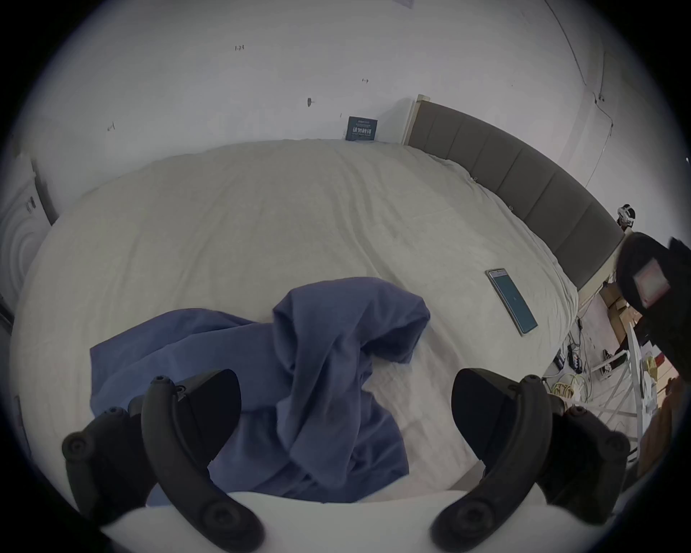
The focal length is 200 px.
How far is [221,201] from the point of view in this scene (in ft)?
1.215

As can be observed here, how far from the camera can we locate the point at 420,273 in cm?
33.5

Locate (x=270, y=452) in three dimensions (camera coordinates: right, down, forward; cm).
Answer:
(-7.2, 16.8, 14.1)

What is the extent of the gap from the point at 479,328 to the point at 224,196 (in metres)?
0.569

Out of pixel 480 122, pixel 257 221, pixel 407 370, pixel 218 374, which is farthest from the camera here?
pixel 480 122

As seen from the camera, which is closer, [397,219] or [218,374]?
[218,374]

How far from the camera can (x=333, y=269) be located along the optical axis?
1.006 ft

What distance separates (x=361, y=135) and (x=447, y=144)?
47.0 cm

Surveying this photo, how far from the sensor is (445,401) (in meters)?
0.208

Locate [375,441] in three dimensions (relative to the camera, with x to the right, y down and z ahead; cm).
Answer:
(3.0, 16.9, 16.5)

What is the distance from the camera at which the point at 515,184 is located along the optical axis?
53.3 cm

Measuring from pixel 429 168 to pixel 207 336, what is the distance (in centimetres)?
87.1

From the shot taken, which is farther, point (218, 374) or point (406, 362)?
point (406, 362)

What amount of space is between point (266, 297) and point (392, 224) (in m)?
0.283

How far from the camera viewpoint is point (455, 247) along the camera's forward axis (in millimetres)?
406

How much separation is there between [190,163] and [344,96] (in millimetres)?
772

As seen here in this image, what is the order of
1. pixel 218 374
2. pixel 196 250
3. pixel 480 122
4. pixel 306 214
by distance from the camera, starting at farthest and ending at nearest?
1. pixel 480 122
2. pixel 306 214
3. pixel 196 250
4. pixel 218 374

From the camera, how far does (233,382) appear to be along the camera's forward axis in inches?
3.16

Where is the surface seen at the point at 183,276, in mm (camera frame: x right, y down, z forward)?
(-242, -1, 245)

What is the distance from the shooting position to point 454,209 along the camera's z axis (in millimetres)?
516

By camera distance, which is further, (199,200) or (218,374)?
(199,200)

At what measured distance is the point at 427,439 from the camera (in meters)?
0.177

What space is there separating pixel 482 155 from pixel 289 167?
0.753 metres
